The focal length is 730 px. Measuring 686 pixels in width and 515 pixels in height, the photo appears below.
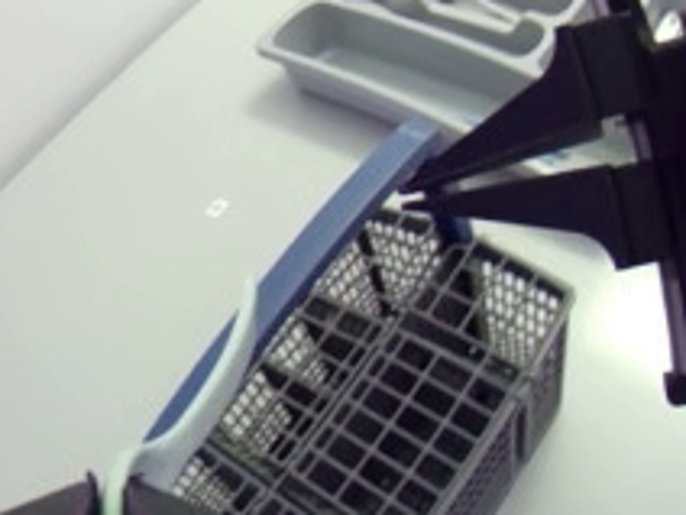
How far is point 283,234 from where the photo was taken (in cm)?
58.6

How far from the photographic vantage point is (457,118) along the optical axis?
0.61m

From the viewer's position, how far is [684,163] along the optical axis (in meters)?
0.20

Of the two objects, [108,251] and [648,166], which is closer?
[648,166]

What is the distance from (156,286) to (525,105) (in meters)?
0.43

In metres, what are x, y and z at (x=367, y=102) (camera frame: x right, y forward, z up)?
(0.025, 0.623, 0.131)

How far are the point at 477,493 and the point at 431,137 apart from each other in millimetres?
177

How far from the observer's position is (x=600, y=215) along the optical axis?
0.21 metres

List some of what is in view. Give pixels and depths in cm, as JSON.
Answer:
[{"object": "drawer organizer", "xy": [438, 1], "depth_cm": 71.2}]

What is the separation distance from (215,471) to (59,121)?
56.3 centimetres

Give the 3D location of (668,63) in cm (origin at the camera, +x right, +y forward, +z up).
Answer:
(10.1, 20.0, 5.7)

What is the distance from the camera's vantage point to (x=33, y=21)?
699 millimetres

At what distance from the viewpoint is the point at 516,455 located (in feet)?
1.32

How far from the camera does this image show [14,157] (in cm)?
74.0

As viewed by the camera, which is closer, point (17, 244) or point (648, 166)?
point (648, 166)

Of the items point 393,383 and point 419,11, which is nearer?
point 393,383

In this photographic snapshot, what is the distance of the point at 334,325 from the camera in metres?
0.38

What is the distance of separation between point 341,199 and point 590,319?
0.835 ft
